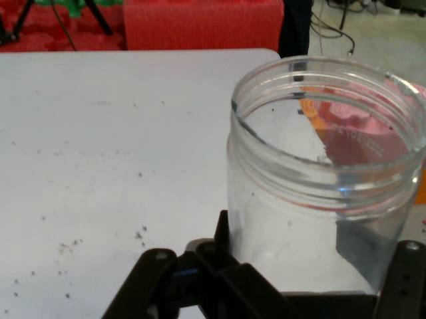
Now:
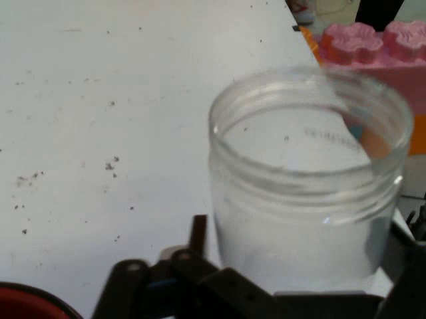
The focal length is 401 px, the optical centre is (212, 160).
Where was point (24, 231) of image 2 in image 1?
[67, 295]
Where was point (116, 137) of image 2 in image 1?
[143, 207]
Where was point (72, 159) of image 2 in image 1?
[106, 227]
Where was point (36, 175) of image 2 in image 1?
[75, 242]
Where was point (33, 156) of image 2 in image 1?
[73, 224]
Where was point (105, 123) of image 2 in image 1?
[134, 194]
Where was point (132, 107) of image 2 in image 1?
[157, 178]
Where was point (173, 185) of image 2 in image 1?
hidden
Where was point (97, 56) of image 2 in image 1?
[125, 128]
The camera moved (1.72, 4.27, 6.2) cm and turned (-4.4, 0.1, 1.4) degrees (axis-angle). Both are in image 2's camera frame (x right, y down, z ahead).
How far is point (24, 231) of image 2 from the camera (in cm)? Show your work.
Same point in image 1: (67, 295)
Lens distortion: small
Corrected for the turn = (67, 295) rotated by (4.4, -0.1, -1.4) degrees = (72, 265)
Parallax in x = 72 - 24 = 48 px
Pixels from centre = 72 - 212 = -140 px
Depth = (focal length * move right - pixels from centre * move ahead) / parallax = (401 * 1.72 - (-140) * 6.2) / 48 = (689.72 - (-868)) / 48 = 1557.72 / 48 = 32.5 cm
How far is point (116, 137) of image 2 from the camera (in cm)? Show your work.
Same point in image 1: (143, 207)
Lens distortion: small
Corrected for the turn = (143, 207) rotated by (4.4, -0.1, -1.4) degrees = (143, 178)
Parallax in y = 178 - 137 = 41 px
Pixels from centre = 178 - 160 = 18 px
Depth = (focal length * move down - pixels from centre * move ahead) / parallax = (401 * 4.27 - 18 * 6.2) / 41 = (1712.27 - 111.6) / 41 = 1600.67 / 41 = 39.0 cm
